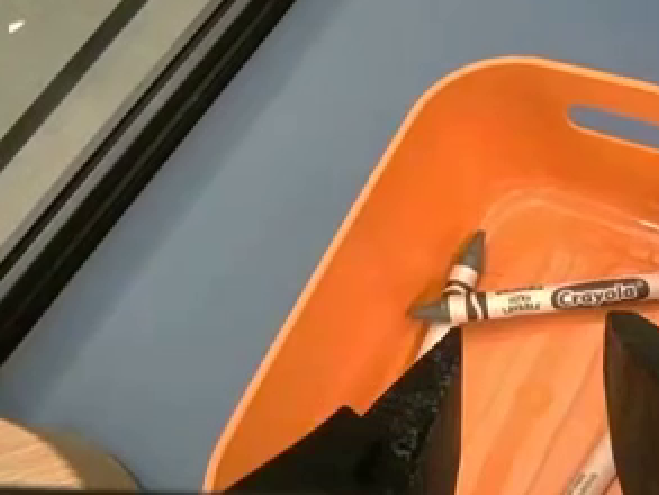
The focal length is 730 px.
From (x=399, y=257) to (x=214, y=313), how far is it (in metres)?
0.09

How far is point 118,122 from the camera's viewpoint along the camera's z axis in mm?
304

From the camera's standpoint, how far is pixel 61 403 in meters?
0.28

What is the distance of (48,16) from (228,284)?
175.2cm

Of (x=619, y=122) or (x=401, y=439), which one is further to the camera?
(x=619, y=122)

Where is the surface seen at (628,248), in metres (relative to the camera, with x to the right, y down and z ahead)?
(0.094, 0.001, 0.218)

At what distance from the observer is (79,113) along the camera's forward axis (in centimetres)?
162.5

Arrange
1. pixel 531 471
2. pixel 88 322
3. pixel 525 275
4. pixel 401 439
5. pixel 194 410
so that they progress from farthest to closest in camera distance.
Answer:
pixel 88 322 > pixel 194 410 > pixel 525 275 > pixel 531 471 > pixel 401 439

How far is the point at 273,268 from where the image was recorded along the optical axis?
270mm

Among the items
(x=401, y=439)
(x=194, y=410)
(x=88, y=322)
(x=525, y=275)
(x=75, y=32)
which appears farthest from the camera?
(x=75, y=32)

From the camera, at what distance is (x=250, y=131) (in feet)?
0.99

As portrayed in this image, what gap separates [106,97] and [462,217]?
150.2 centimetres

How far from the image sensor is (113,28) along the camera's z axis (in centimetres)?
171.3

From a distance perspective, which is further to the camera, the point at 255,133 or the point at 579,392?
the point at 255,133

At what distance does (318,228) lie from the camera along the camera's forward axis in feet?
0.89

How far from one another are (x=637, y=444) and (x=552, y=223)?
155mm

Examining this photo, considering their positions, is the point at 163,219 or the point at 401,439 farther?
the point at 163,219

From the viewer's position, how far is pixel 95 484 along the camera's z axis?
229 mm

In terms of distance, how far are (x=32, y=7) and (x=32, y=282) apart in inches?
69.84

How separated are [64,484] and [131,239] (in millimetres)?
104

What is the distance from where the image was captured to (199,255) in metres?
0.28

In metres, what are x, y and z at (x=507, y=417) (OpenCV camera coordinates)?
(0.053, 0.050, 0.213)

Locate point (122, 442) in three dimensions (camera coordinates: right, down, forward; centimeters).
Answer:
(-6.9, 6.6, 26.3)
